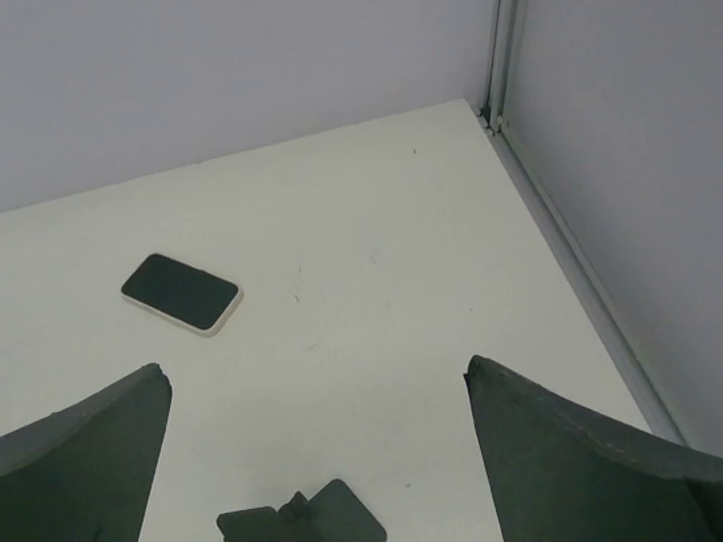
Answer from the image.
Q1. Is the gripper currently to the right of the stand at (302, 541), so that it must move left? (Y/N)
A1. Y.

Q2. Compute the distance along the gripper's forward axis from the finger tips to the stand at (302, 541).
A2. About 29 millimetres.

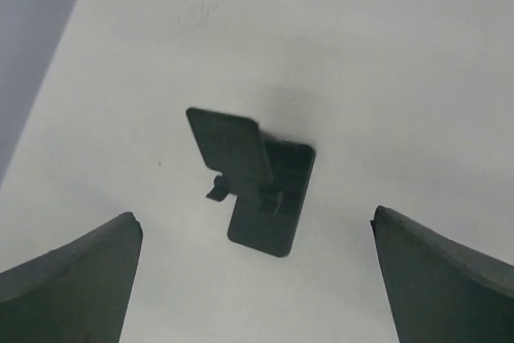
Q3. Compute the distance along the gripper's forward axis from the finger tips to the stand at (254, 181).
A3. About 128 millimetres.

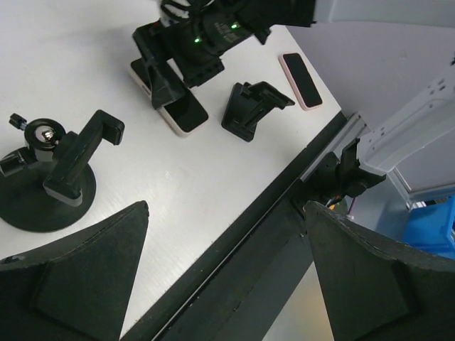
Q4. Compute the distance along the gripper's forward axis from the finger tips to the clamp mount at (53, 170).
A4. About 42 millimetres.

